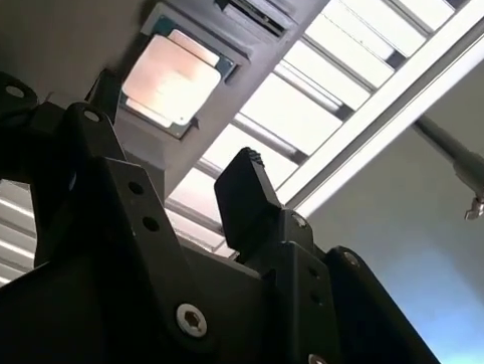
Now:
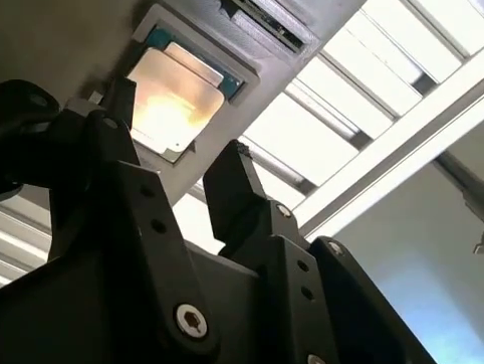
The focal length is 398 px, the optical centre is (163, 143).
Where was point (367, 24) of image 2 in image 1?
[341, 9]
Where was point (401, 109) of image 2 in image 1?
[377, 82]
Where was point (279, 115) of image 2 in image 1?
[271, 93]
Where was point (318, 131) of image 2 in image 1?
[306, 105]
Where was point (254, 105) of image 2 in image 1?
[248, 84]
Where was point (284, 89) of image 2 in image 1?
[273, 70]
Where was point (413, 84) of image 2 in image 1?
[386, 60]
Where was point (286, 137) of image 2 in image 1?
[278, 112]
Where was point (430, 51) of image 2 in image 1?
[398, 30]
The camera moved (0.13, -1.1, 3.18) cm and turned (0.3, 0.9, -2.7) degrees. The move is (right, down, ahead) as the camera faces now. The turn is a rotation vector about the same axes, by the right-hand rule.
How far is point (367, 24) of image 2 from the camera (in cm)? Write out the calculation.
Match in image 1: (341, 9)
Lens distortion: small
Without the rotation = (341, 9) rotated by (-0.3, -0.9, 2.7) degrees = (339, 21)
Parallax in x = 339 - 367 = -28 px
Pixels from centre = 339 - 163 = 176 px
Depth = (focal length * move right - pixels from centre * move ahead) / parallax = (398 * 0.13 - 176 * 3.18) / (-28) = (51.74 - 559.68) / (-28) = -507.94 / (-28) = 18.1 cm
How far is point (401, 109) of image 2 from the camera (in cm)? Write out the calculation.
Match in image 1: (377, 82)
Lens distortion: small
Without the rotation = (377, 82) rotated by (-0.3, -0.9, 2.7) degrees = (371, 95)
Parallax in x = 371 - 401 = -30 px
Pixels from centre = 371 - 163 = 208 px
Depth = (focal length * move right - pixels from centre * move ahead) / parallax = (398 * 0.13 - 208 * 3.18) / (-30) = (51.74 - 661.44) / (-30) = -609.7 / (-30) = 20.3 cm
